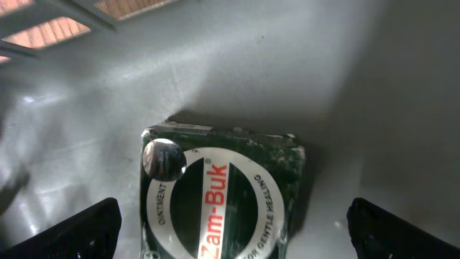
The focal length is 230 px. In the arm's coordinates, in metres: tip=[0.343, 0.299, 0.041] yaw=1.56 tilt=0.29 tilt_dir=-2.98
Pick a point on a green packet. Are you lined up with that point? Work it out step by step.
Green packet: at (216, 214)
Going straight down, the gripper lands at: (229, 212)
Error right in the image: about -0.005 m
Error up in the image: about 0.003 m
Image right, in the arm's axes = (cos(yaw), sin(yaw)) = (cos(1.56), sin(1.56)) = (0.011, 1.000)
Image up, in the arm's axes = (-sin(yaw), cos(yaw)) = (-1.000, 0.011)
Move = error right * image right + error up * image up = -0.005 * (0.011, 1.000) + 0.003 * (-1.000, 0.011) = (-0.003, -0.005) m
Goal = tip + move = (0.343, 0.299) + (-0.003, -0.005) = (0.340, 0.294) m
Length of the move = sqrt((-0.003)^2 + (-0.005)^2) = 0.006 m
Lined up (within 0.02 m)? 0.006 < 0.02, so yes
